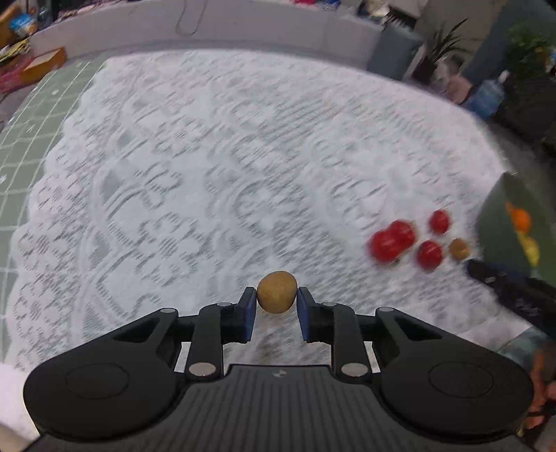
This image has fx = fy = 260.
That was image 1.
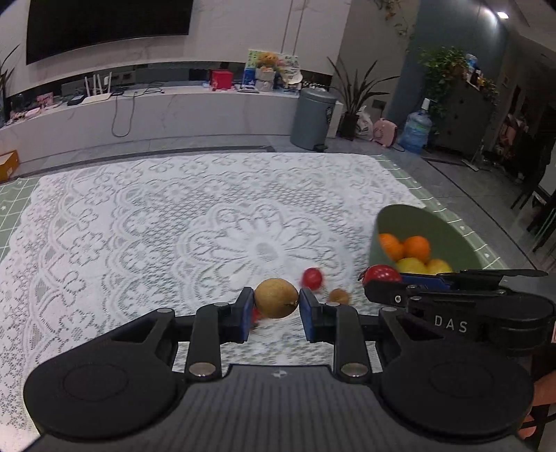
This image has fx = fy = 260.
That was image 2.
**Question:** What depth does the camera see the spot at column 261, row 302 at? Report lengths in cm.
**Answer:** 14.5 centimetres

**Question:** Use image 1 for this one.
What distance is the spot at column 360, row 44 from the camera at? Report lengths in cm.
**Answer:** 133.2 centimetres

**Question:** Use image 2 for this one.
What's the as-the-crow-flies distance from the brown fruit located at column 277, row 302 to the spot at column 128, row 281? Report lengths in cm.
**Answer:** 23.7 centimetres

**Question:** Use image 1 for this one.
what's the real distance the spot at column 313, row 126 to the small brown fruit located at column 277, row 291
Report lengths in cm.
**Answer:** 25.6 centimetres

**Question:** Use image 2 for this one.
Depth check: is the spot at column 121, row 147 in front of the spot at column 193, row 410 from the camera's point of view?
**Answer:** no

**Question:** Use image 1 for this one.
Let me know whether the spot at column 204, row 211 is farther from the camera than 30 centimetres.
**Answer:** no

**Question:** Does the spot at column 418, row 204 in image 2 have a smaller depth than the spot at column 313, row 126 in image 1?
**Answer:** no

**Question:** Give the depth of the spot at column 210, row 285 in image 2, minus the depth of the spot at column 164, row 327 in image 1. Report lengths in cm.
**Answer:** 22.9 centimetres

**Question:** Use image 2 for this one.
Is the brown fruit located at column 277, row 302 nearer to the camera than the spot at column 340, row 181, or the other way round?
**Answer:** the brown fruit located at column 277, row 302

